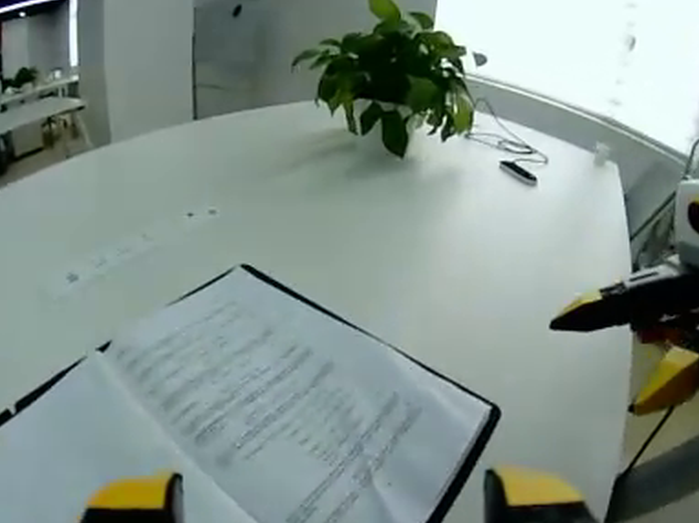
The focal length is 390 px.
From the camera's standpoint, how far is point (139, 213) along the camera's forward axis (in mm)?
537

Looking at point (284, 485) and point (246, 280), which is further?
point (246, 280)

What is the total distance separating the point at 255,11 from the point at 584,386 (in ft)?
10.68

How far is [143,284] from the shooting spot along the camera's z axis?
39.3 centimetres

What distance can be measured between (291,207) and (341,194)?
0.10m

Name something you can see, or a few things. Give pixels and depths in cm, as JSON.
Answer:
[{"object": "folder", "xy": [277, 428], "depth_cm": 25.6}]

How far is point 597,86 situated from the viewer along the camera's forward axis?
1.72 metres

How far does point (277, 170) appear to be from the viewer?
71.5cm

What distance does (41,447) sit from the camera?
8.01 inches

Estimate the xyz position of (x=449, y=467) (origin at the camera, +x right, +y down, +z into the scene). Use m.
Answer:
(0.072, 0.143, 0.238)

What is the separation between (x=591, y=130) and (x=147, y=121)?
9.636 ft

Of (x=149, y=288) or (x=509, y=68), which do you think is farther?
(x=509, y=68)

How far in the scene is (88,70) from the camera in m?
2.08

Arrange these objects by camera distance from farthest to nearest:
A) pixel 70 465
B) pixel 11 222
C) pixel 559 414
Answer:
pixel 11 222, pixel 559 414, pixel 70 465

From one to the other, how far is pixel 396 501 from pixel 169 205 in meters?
0.53

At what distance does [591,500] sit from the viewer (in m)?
0.22

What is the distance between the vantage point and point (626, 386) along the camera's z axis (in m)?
0.33

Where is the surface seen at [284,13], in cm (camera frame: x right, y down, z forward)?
(-47.0, -192.4, 249.9)
